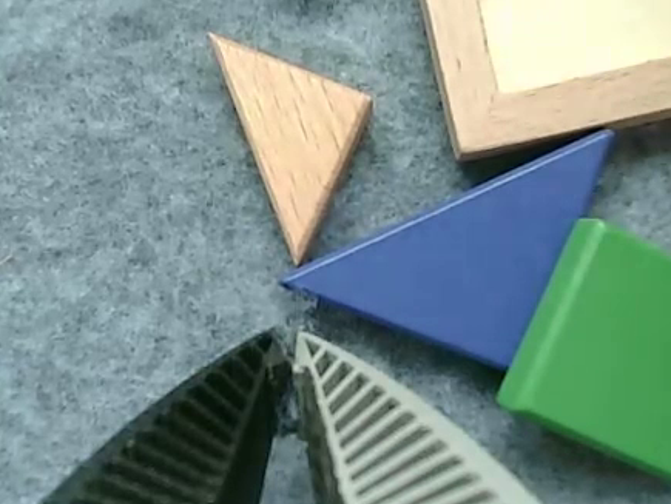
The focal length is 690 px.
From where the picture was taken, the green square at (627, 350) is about 4.7in away.
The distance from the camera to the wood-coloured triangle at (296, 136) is 5.2in.
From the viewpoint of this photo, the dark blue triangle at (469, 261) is 5.0in away.
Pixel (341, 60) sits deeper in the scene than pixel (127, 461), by 1.9in.
